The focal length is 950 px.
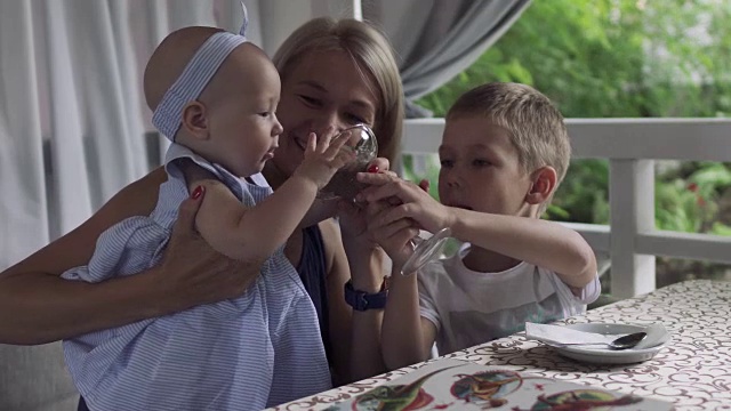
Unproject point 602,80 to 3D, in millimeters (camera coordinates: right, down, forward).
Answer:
(1405, -741, 5660)

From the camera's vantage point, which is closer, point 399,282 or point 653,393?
point 653,393

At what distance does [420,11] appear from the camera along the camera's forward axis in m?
2.84

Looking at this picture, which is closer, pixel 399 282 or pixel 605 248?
pixel 399 282

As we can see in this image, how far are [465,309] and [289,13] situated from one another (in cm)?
133

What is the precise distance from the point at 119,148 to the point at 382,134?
0.82 m

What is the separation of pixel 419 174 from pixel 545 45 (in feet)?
9.41

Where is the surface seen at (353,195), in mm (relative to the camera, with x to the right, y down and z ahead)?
(-17, -14, 1393)

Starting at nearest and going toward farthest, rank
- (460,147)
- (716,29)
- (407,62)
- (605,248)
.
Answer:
(460,147), (605,248), (407,62), (716,29)

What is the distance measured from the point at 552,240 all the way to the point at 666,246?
0.93 meters

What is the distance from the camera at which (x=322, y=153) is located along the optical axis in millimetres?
1210

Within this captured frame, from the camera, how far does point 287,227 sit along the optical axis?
3.91 feet

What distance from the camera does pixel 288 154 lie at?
164 centimetres

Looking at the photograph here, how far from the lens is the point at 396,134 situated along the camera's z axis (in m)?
1.72

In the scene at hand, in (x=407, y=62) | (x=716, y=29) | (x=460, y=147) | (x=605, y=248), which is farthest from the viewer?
(x=716, y=29)

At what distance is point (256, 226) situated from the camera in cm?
119

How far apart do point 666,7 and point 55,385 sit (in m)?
4.62

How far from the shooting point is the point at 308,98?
1.64 m

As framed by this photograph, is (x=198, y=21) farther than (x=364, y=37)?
Yes

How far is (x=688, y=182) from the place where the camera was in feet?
17.6

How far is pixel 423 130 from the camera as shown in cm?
279

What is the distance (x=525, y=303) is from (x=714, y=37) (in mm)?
4430

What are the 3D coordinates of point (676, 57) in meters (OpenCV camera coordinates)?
(1.81, -0.86, 5.54)
